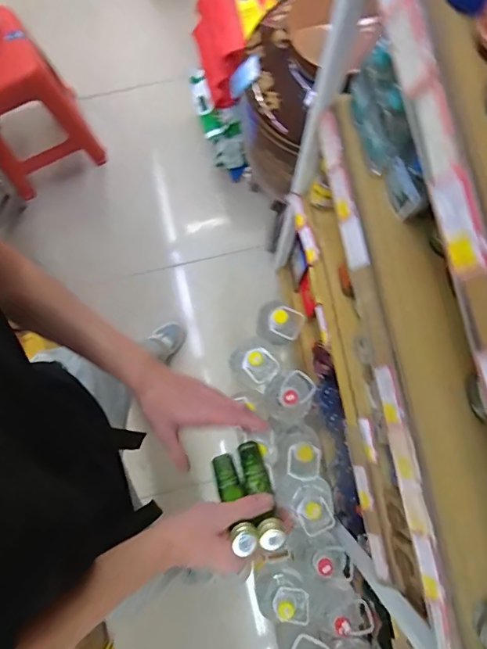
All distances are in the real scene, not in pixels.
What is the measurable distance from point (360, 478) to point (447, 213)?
689 millimetres

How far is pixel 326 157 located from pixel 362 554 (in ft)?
3.053

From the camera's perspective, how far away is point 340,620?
3.901ft

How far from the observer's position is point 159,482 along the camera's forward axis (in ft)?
4.462

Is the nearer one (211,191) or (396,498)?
(396,498)

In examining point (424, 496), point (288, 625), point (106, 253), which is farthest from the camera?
point (106, 253)

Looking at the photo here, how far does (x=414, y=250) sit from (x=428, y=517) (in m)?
0.394

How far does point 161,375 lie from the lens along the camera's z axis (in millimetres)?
573

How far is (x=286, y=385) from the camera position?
143.4cm

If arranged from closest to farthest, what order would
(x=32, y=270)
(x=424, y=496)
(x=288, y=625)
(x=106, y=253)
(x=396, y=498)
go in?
(x=32, y=270) → (x=424, y=496) → (x=396, y=498) → (x=288, y=625) → (x=106, y=253)

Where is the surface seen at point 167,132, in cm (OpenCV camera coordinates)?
(-32.9, -82.9, 190.5)

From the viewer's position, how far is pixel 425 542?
0.628 meters

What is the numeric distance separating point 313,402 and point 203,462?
406 mm

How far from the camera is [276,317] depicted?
1290 mm

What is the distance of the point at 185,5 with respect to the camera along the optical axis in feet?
6.004

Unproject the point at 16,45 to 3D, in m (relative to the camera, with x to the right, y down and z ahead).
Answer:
(-0.666, -0.818, 1.294)

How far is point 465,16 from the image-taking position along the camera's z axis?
0.423 meters

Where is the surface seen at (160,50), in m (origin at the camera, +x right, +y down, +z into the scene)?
(-0.344, -1.143, 1.839)

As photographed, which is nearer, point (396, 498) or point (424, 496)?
point (424, 496)

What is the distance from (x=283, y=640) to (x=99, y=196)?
1.684 meters

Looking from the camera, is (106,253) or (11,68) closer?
(11,68)

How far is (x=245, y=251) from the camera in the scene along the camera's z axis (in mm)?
1754

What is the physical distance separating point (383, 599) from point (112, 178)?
173.8 cm
